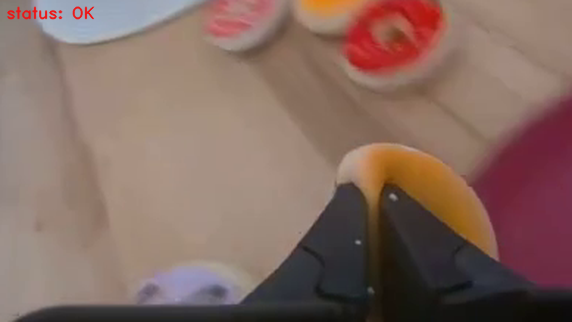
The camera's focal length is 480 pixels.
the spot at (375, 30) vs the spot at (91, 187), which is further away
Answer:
spot at (91, 187)
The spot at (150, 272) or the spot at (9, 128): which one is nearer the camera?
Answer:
spot at (150, 272)
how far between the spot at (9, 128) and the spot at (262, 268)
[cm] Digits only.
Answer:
27
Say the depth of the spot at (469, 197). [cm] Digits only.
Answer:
11
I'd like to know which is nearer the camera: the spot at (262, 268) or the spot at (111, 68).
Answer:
spot at (262, 268)
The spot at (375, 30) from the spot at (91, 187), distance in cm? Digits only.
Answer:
18
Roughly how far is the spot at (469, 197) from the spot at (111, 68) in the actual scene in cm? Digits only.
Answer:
28
